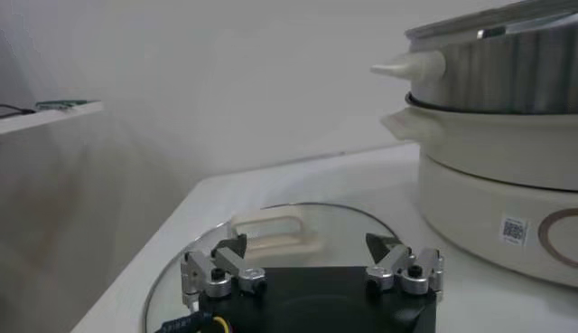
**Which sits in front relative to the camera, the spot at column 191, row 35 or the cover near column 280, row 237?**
The cover near column 280, row 237

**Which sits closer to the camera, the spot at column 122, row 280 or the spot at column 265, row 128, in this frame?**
The spot at column 122, row 280

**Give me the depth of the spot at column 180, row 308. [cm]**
31.7cm

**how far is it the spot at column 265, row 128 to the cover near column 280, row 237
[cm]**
37.2cm

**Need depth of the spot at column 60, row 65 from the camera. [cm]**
65.8cm

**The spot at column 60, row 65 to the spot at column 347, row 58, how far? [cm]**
62.9cm

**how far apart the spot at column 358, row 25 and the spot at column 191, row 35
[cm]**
34.1cm

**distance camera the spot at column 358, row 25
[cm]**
58.2cm

